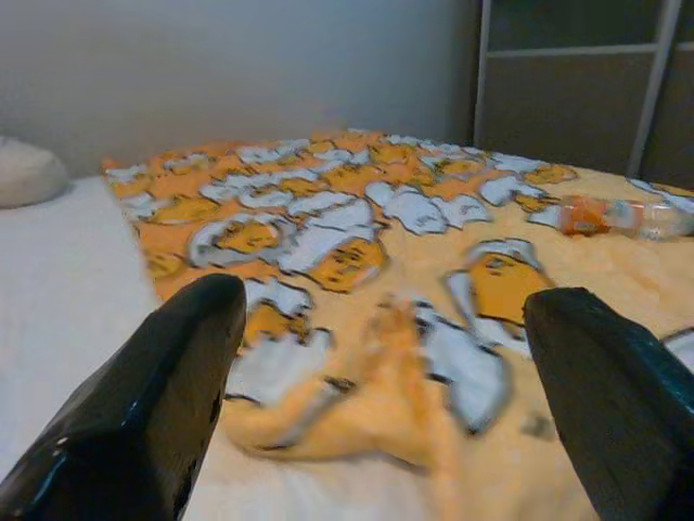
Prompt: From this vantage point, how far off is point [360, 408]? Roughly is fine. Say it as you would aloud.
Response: Three hundred twenty-eight millimetres.

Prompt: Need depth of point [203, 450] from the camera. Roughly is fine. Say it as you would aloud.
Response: Eighty-one millimetres.

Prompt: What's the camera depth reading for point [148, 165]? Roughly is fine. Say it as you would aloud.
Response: One thousand one hundred seventy-eight millimetres.

